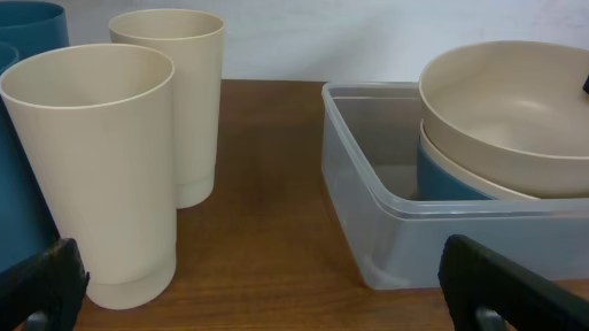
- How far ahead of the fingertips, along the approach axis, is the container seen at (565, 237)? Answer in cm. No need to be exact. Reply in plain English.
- The remaining forward travel before the fingers are even with the container seen at (565, 237) is 13 cm.
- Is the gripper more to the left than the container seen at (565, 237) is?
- Yes
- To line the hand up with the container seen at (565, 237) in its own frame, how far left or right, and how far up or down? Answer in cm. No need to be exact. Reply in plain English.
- The in-plane displacement from the gripper axis to the container seen at (565, 237) amounts to 21 cm to the right and 11 cm down.
